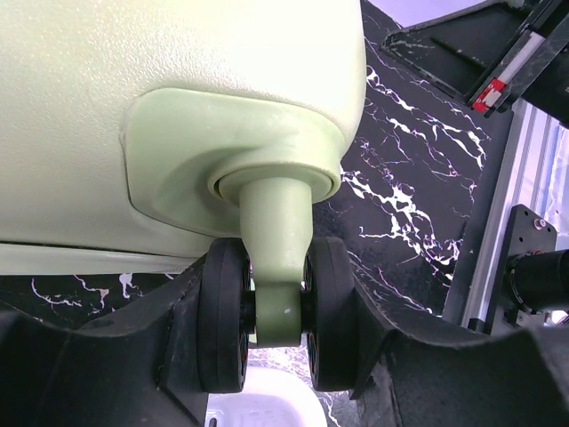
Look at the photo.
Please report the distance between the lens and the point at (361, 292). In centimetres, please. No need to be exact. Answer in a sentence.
In camera coordinates, the point at (361, 292) has a depth of 10 centimetres.
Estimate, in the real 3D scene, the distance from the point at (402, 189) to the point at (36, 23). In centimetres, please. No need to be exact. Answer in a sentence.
The point at (402, 189) and the point at (36, 23) are 36 centimetres apart.
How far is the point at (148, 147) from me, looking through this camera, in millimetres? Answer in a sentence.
The distance from the camera to the point at (148, 147) is 109 millimetres.
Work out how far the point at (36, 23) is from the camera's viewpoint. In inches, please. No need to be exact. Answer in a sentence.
In this image, the depth of the point at (36, 23) is roughly 4 inches.
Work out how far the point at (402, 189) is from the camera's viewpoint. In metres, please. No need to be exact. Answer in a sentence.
The point at (402, 189) sits 0.39 metres from the camera.
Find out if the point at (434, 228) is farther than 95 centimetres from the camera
no
